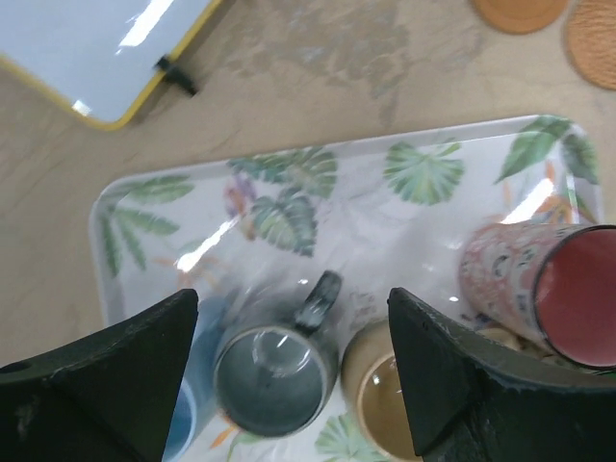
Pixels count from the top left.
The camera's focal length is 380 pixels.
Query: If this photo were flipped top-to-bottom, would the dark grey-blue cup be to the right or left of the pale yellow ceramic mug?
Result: left
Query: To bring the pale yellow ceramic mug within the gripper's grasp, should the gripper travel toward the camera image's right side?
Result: yes
